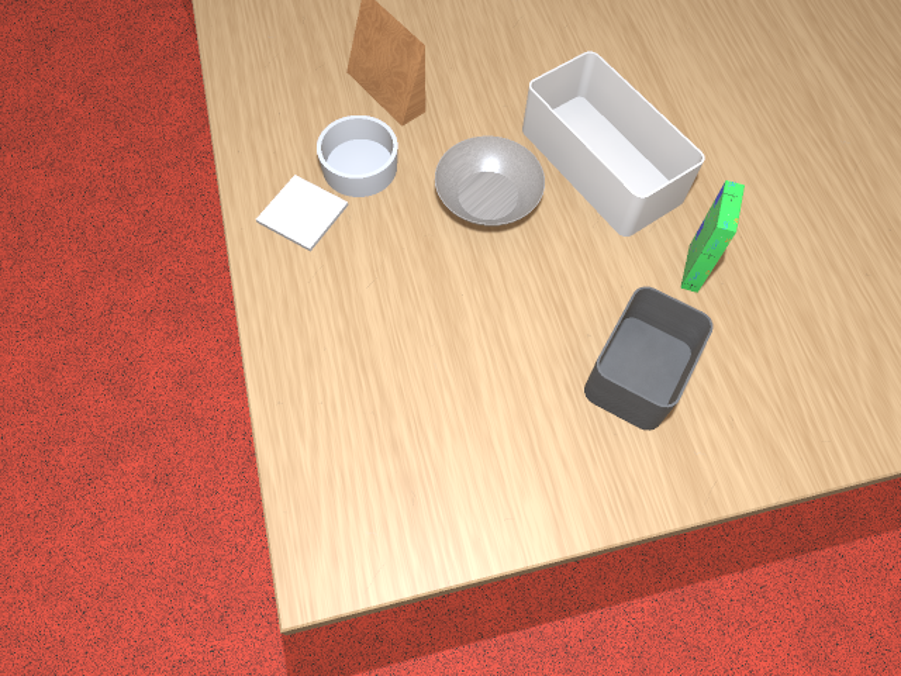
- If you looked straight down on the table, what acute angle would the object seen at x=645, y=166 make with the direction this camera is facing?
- 38 deg.
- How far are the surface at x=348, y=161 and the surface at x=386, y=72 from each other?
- 10.6 cm.
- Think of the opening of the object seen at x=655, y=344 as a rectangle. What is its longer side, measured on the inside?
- 9.8 cm.
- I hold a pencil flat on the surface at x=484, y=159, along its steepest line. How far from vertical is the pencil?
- 48 deg.
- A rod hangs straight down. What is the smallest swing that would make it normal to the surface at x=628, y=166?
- 0 deg.
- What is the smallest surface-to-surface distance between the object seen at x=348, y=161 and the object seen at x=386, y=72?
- 3.2 cm.
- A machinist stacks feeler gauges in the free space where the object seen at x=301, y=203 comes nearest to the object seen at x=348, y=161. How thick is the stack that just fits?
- 0.8 cm.
